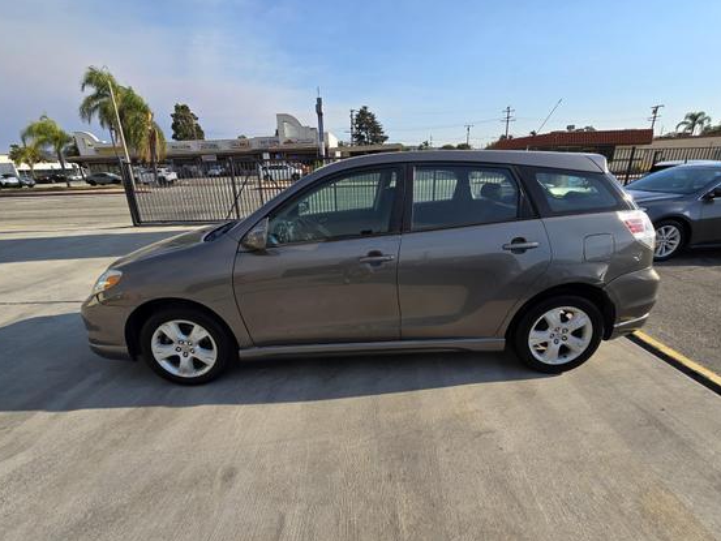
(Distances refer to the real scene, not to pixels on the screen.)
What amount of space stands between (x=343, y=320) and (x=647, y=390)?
2.30 metres

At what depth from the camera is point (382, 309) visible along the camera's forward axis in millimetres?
2821

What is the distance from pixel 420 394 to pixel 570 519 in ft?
3.87

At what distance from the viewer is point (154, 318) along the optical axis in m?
2.87

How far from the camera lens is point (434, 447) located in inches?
88.9

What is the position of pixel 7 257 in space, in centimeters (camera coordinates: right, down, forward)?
(-702, -25, 752)

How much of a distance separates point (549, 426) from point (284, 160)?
8785mm

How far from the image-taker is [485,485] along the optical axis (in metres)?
1.99

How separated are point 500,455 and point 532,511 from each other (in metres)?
0.38

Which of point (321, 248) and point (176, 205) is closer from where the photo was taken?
point (321, 248)

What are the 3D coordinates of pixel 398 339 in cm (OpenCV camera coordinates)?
(29, 54, 292)

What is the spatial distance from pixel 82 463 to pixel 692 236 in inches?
312

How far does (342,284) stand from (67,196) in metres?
32.7

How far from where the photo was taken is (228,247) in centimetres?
278

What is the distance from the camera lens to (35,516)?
1892 millimetres

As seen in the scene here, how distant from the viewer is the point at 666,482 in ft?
6.46

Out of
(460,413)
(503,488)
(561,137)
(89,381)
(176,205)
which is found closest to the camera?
(503,488)

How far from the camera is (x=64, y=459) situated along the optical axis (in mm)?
2282

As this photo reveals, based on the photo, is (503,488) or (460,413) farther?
(460,413)

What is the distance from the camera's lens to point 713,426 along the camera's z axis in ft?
7.74

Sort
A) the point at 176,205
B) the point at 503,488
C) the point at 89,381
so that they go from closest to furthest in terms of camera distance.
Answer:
the point at 503,488 < the point at 89,381 < the point at 176,205

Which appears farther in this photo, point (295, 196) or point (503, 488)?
point (295, 196)

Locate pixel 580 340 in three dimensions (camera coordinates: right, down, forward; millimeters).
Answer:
(1743, 562, 2978)
